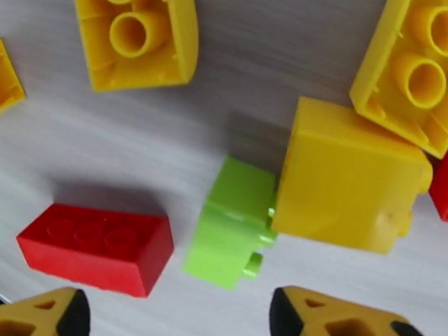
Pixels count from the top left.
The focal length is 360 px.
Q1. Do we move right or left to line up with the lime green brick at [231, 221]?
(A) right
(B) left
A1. (A) right

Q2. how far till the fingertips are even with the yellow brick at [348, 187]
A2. 10mm.

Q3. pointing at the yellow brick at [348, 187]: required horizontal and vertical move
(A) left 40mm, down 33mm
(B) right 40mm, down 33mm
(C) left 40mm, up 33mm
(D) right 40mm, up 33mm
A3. (D) right 40mm, up 33mm

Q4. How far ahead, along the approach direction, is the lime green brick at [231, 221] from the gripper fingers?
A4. 19mm.

